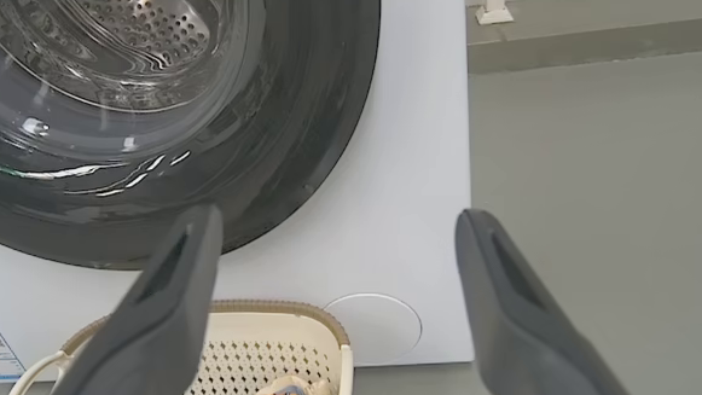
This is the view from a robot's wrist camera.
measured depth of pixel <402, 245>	530 mm
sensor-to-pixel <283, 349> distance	578 mm
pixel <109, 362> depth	72 mm
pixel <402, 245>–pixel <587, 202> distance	389 mm
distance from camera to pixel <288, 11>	385 mm
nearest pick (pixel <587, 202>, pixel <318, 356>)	pixel <318, 356>
